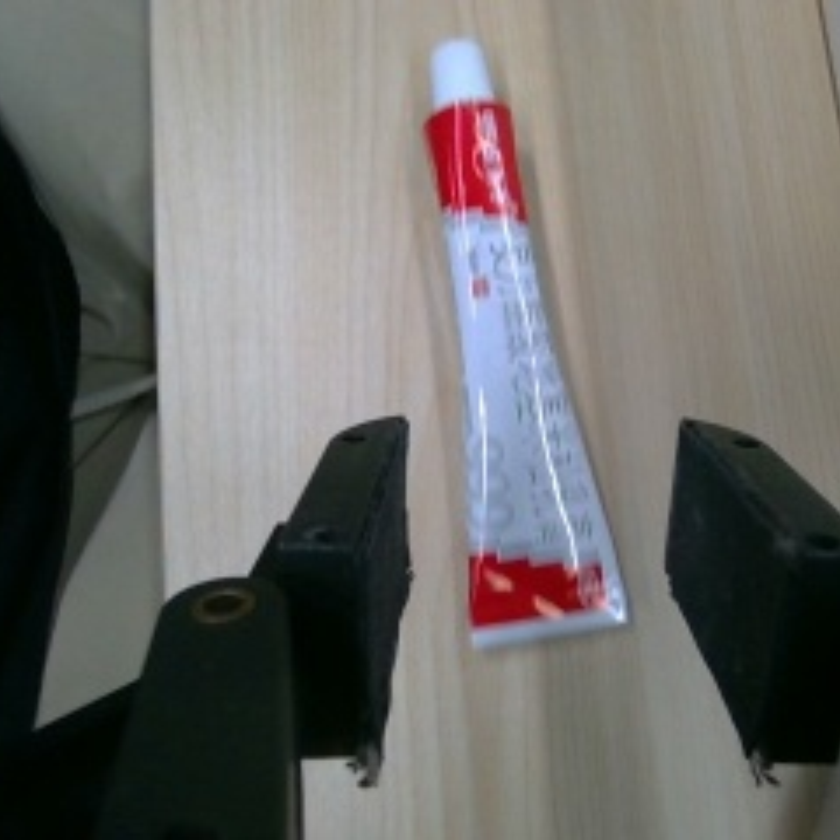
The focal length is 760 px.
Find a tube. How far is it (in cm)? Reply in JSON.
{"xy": [544, 572], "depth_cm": 16.2}
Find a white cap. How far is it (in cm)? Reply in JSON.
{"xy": [456, 61], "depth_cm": 17.3}
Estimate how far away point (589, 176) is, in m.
0.19
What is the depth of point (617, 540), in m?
0.17
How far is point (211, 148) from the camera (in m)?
0.19
